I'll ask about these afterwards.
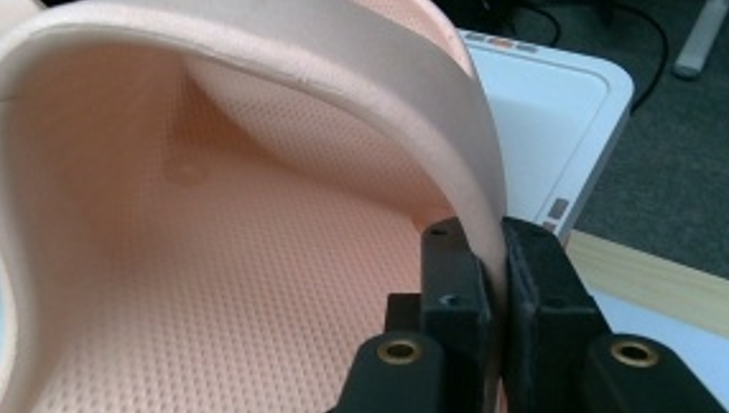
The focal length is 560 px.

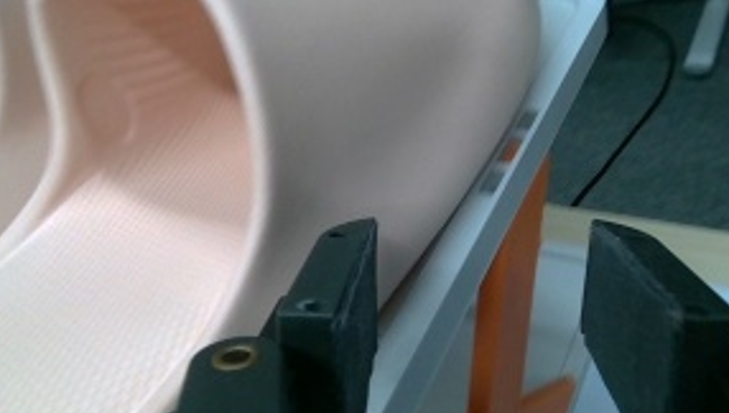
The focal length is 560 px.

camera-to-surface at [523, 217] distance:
0.160 metres.
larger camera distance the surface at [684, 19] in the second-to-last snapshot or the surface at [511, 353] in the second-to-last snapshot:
The surface at [684, 19] in the second-to-last snapshot.
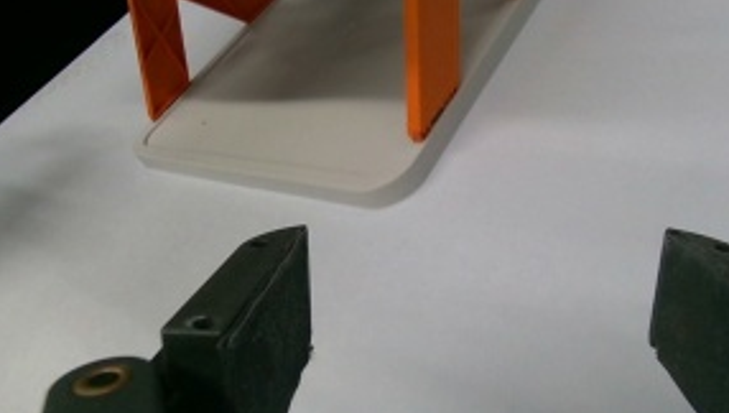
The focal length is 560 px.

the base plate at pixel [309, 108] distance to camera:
0.317 metres.
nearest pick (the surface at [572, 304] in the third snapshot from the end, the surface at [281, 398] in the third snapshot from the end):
The surface at [572, 304] in the third snapshot from the end.
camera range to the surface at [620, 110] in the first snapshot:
0.213 metres.
